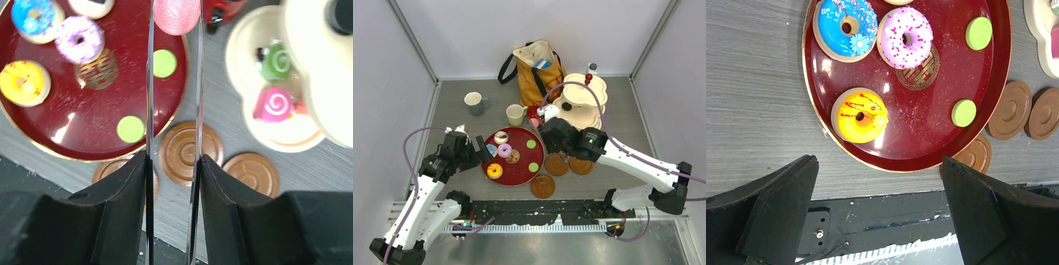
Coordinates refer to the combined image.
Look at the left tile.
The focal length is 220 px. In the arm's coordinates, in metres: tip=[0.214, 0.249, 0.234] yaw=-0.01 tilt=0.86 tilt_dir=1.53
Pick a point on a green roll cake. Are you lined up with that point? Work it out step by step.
Green roll cake: at (274, 59)
Spot straight below the gripper: (171, 141)
Gap right in the picture ≈ 0.160 m
Gap up in the picture ≈ 0.132 m
Picture right, in the arm's axes = (cos(yaw), sin(yaw)) = (cos(-0.01), sin(-0.01)) = (1.000, -0.010)
Picture up, in the arm's axes = (-sin(yaw), cos(yaw)) = (0.010, 1.000)
Move = gap right × picture right + gap up × picture up = 0.160 × (1.000, -0.010) + 0.132 × (0.010, 1.000) = (0.161, 0.130) m
Target = tip + move = (0.214, 0.249) + (0.161, 0.130) = (0.375, 0.379) m
Distance to move = √(0.161² + 0.130²) = 0.207 m
Lined up (within 0.02 m)? 0.207 ≥ 0.02, so no
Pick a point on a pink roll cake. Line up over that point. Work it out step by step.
Pink roll cake: at (274, 105)
Spot straight below the gripper: (171, 141)
Gap right in the picture ≈ 0.160 m
Gap up in the picture ≈ 0.060 m
Picture right, in the arm's axes = (cos(yaw), sin(yaw)) = (cos(-0.01), sin(-0.01)) = (1.000, -0.010)
Picture up, in the arm's axes = (-sin(yaw), cos(yaw)) = (0.010, 1.000)
Move = gap right × picture right + gap up × picture up = 0.160 × (1.000, -0.010) + 0.060 × (0.010, 1.000) = (0.161, 0.058) m
Target = tip + move = (0.214, 0.249) + (0.161, 0.058) = (0.375, 0.307) m
Distance to move = √(0.161² + 0.058²) = 0.171 m
Lined up to begin with (within 0.02 m)? 0.171 ≥ 0.02, so no
